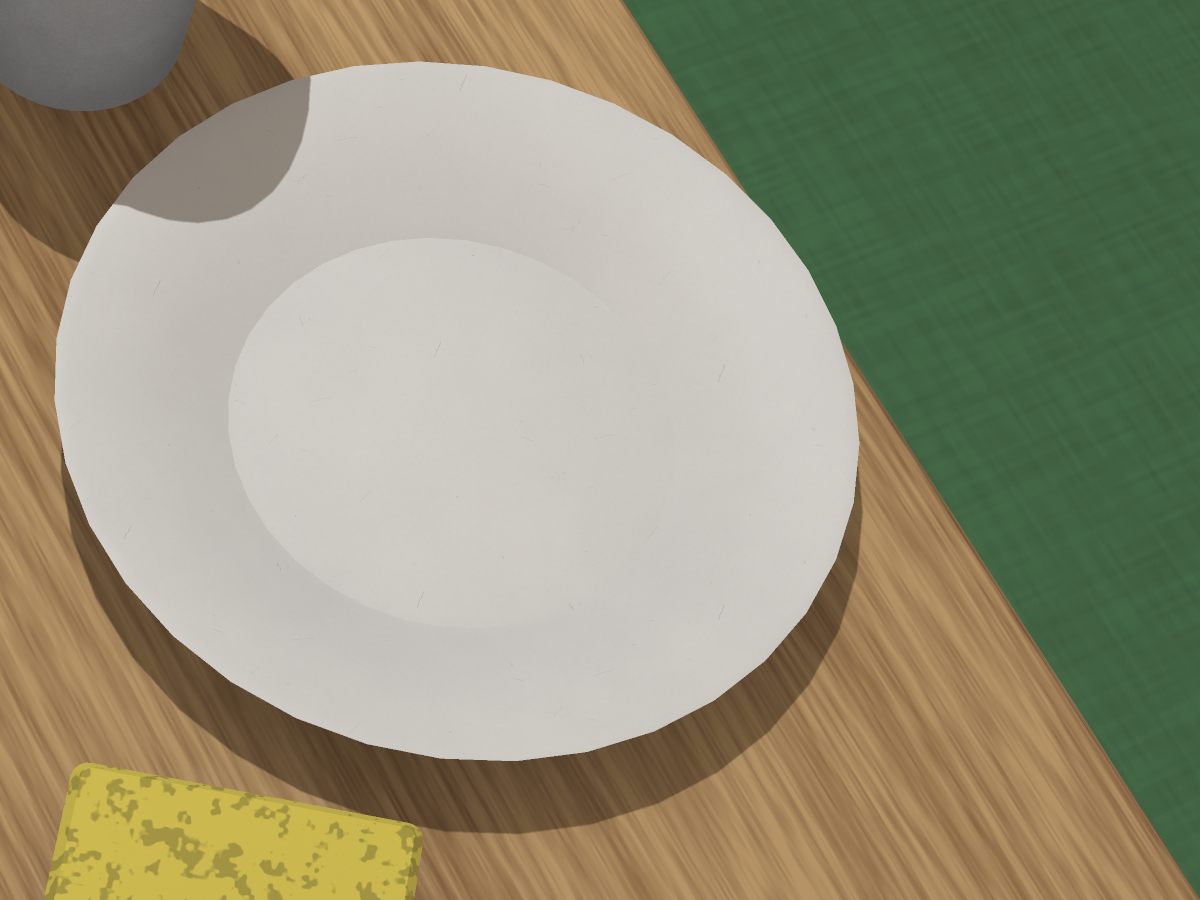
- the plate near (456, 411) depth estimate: 77.0 cm
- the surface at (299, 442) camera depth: 75.9 cm
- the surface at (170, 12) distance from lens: 77.3 cm
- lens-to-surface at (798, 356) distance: 78.0 cm
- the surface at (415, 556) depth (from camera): 75.0 cm
